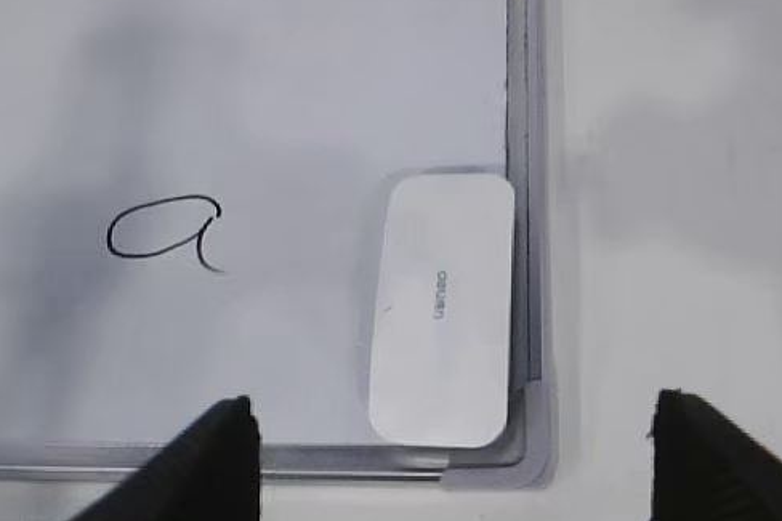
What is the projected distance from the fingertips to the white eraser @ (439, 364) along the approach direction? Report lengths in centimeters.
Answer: 19.7
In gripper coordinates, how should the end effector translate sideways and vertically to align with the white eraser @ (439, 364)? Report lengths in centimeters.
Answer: 0.2 to the left / 10.2 down
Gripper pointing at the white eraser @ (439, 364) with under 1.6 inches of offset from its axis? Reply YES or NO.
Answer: NO.
